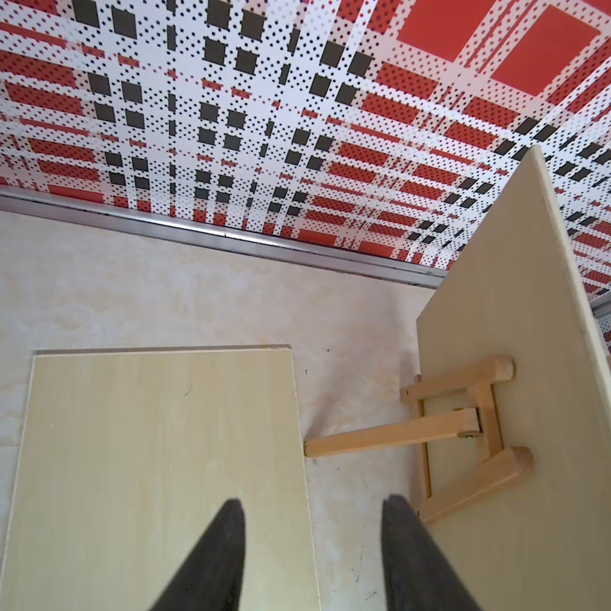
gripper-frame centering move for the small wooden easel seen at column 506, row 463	Right: 141 mm, down: 120 mm
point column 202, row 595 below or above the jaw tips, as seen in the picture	Below
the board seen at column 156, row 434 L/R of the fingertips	Left
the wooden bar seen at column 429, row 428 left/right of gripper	Right
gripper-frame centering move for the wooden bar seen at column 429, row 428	Right: 105 mm, down: 143 mm
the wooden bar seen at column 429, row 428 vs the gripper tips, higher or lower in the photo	Higher
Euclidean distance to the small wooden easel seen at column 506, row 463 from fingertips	223 mm
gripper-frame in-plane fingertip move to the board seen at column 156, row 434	Left: 177 mm, down: 208 mm
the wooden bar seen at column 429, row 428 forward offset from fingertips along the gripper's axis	183 mm
